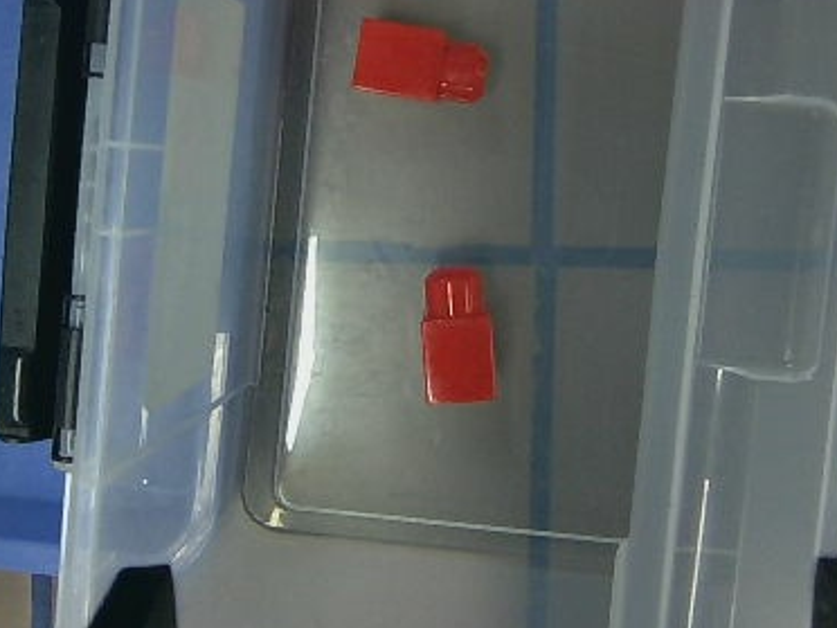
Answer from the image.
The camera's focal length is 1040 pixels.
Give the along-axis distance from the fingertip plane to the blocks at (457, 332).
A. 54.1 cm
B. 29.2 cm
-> B
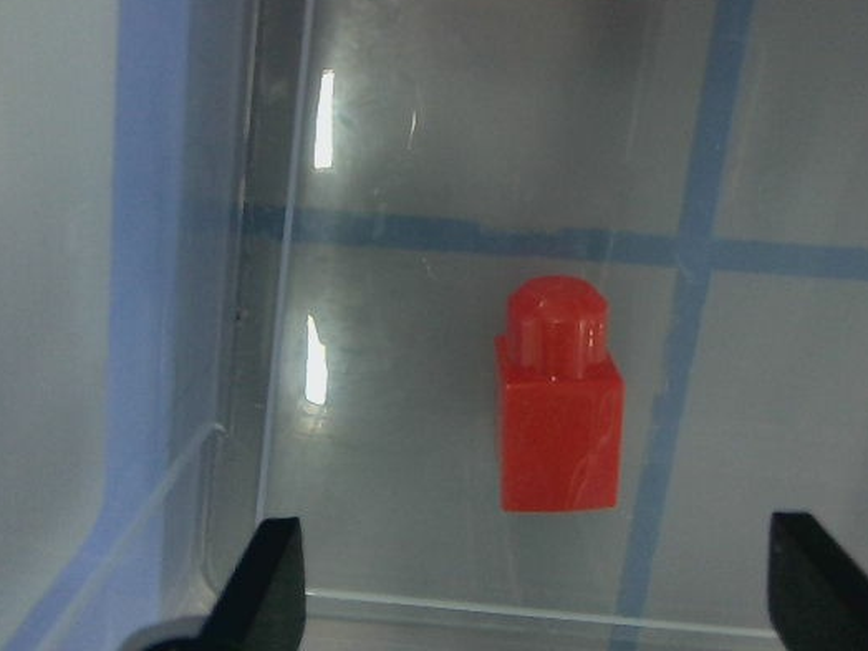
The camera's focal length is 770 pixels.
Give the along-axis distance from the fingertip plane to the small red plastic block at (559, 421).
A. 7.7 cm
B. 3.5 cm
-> B
